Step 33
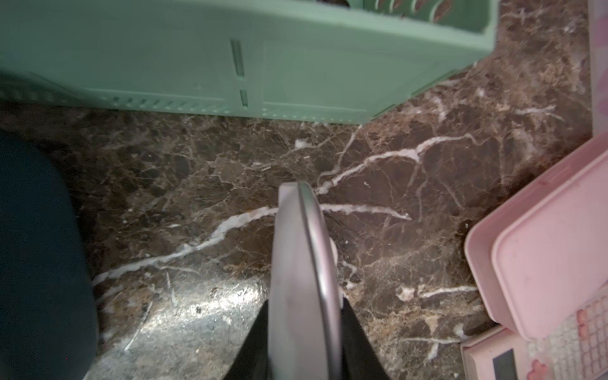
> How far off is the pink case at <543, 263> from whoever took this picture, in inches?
6.2 in.
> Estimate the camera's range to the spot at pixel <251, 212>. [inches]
5.6 in.
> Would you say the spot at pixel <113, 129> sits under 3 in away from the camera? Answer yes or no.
No.
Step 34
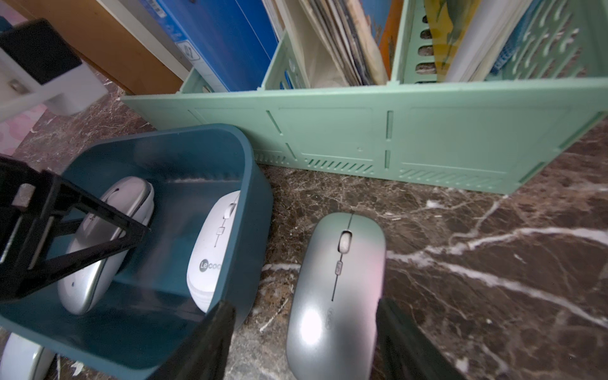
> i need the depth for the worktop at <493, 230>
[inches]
5.7 in.
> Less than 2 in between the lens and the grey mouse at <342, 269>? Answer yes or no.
No.
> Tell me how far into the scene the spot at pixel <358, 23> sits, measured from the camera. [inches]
4.5 in.
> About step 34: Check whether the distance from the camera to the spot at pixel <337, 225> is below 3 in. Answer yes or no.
No.
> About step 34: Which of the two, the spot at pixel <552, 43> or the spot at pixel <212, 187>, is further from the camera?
The spot at pixel <212, 187>.
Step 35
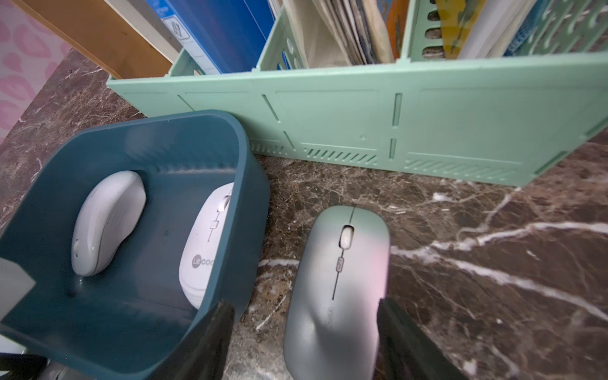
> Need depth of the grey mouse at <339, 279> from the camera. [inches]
5.2 in.
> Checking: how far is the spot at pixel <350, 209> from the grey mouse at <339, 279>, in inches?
1.9 in.
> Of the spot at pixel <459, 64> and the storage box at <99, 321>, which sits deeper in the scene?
The storage box at <99, 321>.
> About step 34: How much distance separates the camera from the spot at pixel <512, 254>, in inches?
5.4 in.
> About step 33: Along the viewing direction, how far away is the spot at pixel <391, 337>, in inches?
6.6 in.
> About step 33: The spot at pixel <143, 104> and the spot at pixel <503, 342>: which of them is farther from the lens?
The spot at pixel <503, 342>.
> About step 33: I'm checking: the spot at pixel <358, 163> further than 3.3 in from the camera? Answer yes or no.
Yes.
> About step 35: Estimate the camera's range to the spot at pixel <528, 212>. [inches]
5.3 in.
